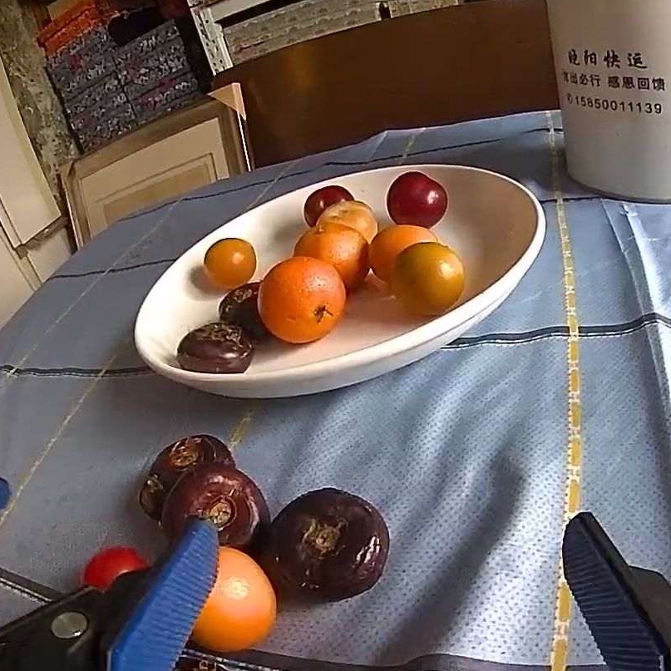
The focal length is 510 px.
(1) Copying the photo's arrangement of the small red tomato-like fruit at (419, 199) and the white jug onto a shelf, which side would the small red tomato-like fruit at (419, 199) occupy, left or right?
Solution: Left
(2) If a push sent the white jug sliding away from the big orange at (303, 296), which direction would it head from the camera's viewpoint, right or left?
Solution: Right
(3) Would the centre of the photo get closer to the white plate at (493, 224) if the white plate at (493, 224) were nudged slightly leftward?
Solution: Yes
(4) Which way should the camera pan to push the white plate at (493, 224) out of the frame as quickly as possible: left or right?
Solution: Left
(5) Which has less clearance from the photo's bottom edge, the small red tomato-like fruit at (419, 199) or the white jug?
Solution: The small red tomato-like fruit
